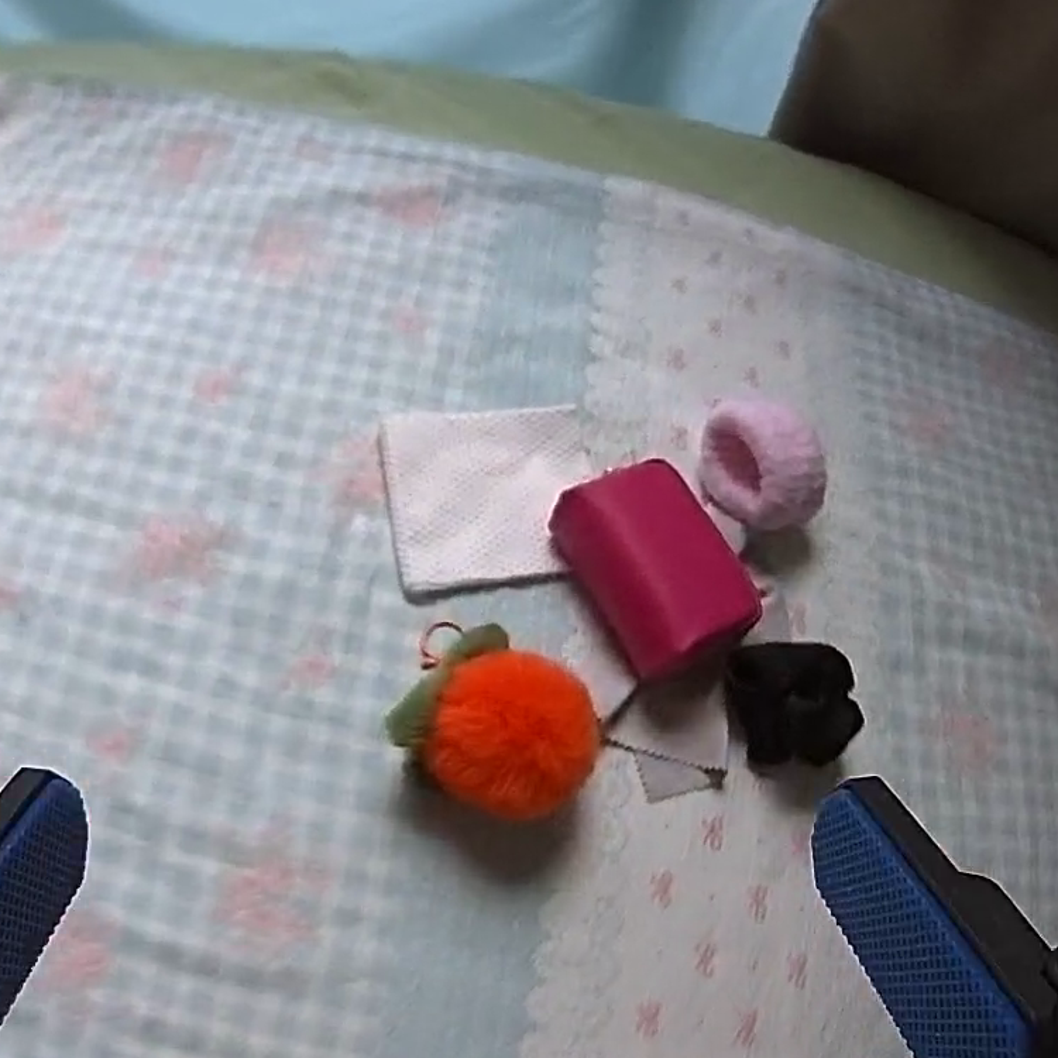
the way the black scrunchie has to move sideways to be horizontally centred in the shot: left.
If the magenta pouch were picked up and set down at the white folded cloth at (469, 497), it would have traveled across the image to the left.
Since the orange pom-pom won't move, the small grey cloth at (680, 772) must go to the left in the image to meet it.
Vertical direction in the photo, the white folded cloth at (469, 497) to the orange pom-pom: down.
